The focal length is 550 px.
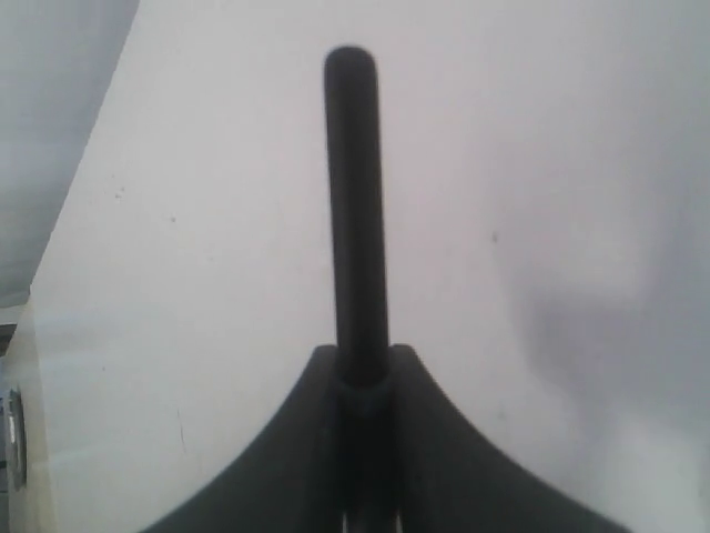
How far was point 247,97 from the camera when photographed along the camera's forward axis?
243 millimetres

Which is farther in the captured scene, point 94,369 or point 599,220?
point 94,369

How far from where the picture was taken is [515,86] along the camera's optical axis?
0.130 metres

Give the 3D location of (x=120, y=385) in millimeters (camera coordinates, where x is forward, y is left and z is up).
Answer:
(471, 199, -122)

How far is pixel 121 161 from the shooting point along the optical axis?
0.426 metres

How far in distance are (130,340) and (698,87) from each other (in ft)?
1.408

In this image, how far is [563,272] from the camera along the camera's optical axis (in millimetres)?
124

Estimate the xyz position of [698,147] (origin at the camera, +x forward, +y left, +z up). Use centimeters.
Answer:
(10.0, -6.2, 1.7)

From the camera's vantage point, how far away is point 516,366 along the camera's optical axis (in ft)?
0.449

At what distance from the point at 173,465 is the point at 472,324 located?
0.292 meters

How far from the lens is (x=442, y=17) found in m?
0.146

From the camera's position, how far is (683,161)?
102 mm

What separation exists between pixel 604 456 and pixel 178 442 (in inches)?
11.80

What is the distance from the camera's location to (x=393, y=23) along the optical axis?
0.162 m

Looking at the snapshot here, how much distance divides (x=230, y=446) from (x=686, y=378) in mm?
235

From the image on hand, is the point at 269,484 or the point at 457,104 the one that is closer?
the point at 269,484

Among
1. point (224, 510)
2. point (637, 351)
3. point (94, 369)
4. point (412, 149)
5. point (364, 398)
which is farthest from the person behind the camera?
point (94, 369)

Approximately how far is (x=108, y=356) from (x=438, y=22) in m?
0.464

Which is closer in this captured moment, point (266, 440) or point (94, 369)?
point (266, 440)

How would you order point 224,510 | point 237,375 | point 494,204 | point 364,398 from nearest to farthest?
1. point 224,510
2. point 364,398
3. point 494,204
4. point 237,375

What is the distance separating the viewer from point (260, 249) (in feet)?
0.804

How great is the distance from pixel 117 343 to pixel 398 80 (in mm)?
403

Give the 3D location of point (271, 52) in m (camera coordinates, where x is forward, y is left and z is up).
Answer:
(0.222, 0.033, 0.077)
